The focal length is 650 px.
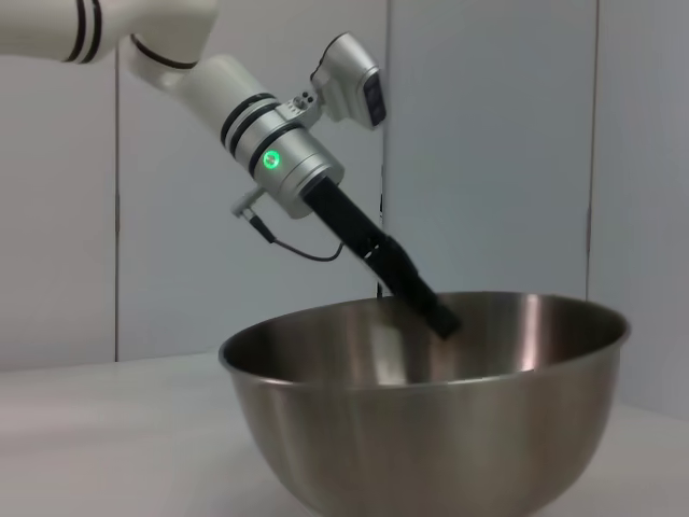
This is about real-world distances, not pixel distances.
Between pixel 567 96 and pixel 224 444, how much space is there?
1.679 feet

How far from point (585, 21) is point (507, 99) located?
0.418 ft

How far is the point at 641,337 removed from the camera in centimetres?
65.5

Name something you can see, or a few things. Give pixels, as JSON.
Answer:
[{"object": "bowl", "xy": [431, 400]}]

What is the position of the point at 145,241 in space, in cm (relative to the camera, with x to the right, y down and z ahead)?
(-26.1, -2.3, 82.8)

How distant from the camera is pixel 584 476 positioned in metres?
0.48

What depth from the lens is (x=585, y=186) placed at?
706mm

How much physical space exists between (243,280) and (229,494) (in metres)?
0.50

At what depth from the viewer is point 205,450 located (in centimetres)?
50.9

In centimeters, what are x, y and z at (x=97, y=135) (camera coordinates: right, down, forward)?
(-30.5, -15.0, 78.7)

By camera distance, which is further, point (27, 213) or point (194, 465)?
point (27, 213)

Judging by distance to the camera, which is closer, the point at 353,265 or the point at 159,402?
the point at 159,402

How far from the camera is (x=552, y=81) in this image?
740mm

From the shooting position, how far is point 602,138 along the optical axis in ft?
2.25

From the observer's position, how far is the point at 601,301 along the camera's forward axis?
2.275ft

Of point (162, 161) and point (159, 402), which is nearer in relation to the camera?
point (159, 402)

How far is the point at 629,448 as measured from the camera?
541mm

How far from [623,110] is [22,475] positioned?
2.032ft
